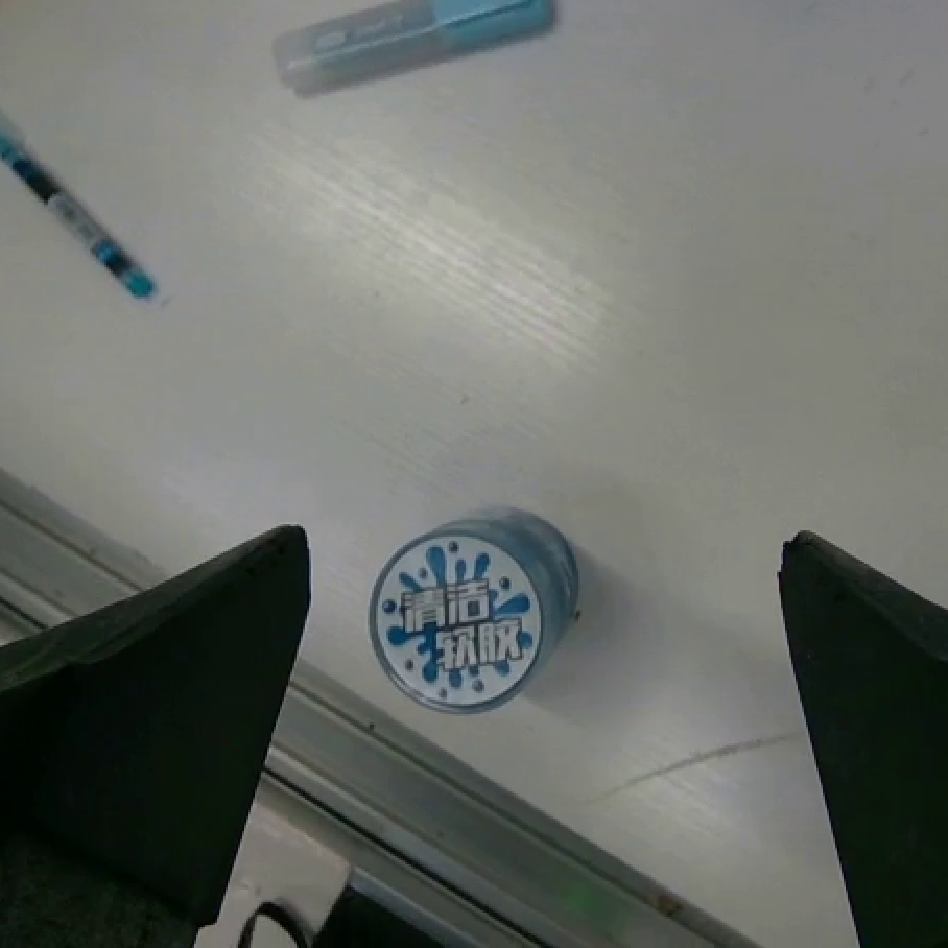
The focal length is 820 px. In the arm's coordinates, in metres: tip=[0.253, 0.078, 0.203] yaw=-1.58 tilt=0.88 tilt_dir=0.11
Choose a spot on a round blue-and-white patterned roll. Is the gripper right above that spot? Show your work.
Round blue-and-white patterned roll: pixel (475, 602)
Going straight down, the gripper lands at: (631, 487)
Offset right in the image ≈ -0.048 m
Offset up in the image ≈ -0.035 m
Image right, in the arm's axes = (cos(yaw), sin(yaw)) = (cos(-1.58), sin(-1.58)) = (-0.009, -1.000)
Image up, in the arm's axes = (-sin(yaw), cos(yaw)) = (1.000, -0.009)
Move = offset right * image right + offset up * image up = -0.048 * (-0.009, -1.000) + (-0.035) * (1.000, -0.009) = (-0.035, 0.048) m
New position = tip + move = (0.253, 0.078) + (-0.035, 0.048) = (0.218, 0.126) m
Length of the move = sqrt((-0.035)^2 + 0.048^2) = 0.059 m
Lined up (within 0.02 m)? 0.059 >= 0.02, so no
